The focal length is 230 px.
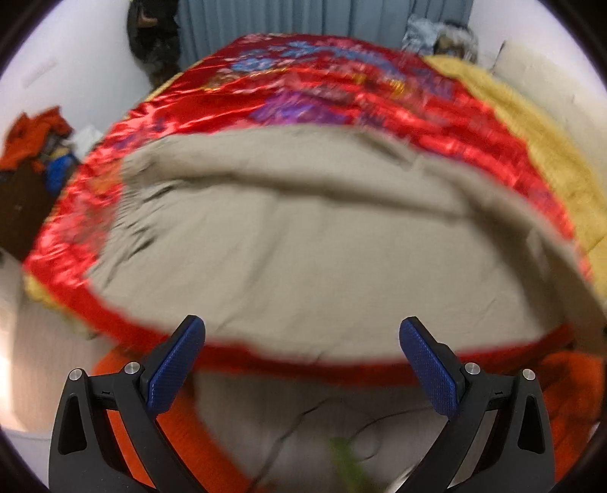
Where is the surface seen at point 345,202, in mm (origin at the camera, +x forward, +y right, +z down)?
(270, 53, -58)

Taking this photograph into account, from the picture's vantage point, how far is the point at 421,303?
0.679ft

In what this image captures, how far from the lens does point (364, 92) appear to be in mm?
446

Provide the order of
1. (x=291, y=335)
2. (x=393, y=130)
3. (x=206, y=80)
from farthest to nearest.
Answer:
(x=206, y=80) > (x=393, y=130) > (x=291, y=335)

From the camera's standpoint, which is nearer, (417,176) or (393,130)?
(417,176)

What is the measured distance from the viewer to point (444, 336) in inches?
7.42

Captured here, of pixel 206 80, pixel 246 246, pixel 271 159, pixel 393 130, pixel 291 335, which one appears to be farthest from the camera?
pixel 206 80

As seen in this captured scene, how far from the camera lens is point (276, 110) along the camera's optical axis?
0.383 meters

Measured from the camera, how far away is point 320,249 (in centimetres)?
23.2

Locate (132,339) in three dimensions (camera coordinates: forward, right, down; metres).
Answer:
(0.198, -0.188, 0.098)

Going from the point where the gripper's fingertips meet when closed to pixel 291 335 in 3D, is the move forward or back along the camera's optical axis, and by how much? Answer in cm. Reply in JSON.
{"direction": "forward", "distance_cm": 5.2}

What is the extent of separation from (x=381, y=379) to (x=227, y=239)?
206 millimetres

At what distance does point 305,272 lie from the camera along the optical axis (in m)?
0.216

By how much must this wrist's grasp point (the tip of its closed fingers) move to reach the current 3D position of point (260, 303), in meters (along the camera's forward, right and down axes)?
(0.064, -0.034, 0.010)

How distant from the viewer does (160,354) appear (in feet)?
0.249

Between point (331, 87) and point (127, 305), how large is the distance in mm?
560

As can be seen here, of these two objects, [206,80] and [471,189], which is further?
[206,80]

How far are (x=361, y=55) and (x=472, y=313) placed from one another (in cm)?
108.5

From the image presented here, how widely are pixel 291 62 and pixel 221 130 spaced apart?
1.608ft

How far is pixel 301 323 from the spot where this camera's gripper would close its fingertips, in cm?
6.4

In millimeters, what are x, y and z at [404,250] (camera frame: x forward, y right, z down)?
(240, 114, -1)

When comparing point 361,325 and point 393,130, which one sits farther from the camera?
point 393,130

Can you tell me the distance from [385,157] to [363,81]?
12.53 inches

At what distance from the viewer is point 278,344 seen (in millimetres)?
179

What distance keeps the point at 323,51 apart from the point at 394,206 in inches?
37.47

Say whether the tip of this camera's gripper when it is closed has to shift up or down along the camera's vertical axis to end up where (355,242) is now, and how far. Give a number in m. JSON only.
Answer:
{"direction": "up", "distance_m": 0.043}

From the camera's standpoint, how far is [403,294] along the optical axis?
211 millimetres
